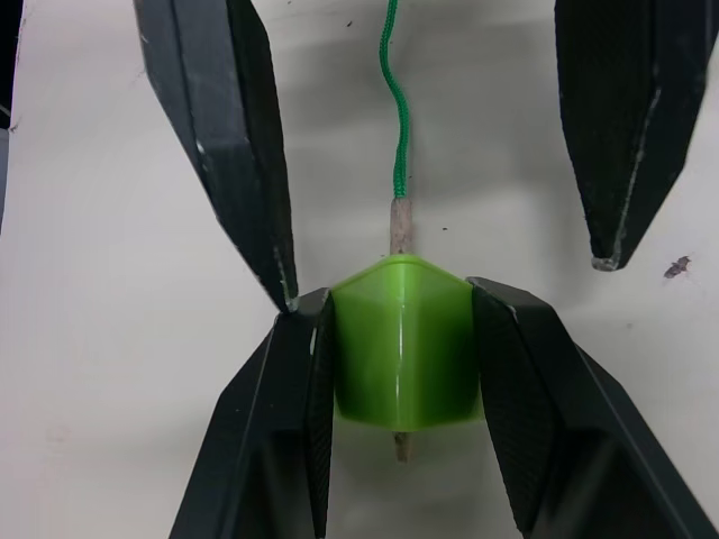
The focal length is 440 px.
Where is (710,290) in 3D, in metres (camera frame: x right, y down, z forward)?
(0.081, 0.006, 0.100)

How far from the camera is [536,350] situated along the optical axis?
0.214 feet

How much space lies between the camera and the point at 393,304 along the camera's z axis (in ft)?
0.27

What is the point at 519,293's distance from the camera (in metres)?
0.08

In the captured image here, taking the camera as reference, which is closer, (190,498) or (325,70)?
(190,498)

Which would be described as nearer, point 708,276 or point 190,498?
point 190,498

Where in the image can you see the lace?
(403, 126)

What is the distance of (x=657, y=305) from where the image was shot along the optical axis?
0.328 ft

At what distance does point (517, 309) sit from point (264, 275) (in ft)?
0.14

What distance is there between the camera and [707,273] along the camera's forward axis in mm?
102

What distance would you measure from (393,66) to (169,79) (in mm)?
79

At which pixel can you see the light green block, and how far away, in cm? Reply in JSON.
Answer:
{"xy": [401, 348], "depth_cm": 8.0}

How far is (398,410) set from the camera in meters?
0.08

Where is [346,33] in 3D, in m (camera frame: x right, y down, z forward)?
(-0.004, -0.069, 0.129)

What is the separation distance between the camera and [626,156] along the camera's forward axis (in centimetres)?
6.7

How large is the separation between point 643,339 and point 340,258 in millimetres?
72

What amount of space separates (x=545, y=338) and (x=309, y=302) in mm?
44

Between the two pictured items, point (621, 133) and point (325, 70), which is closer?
point (621, 133)

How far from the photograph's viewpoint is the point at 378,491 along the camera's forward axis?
90 millimetres
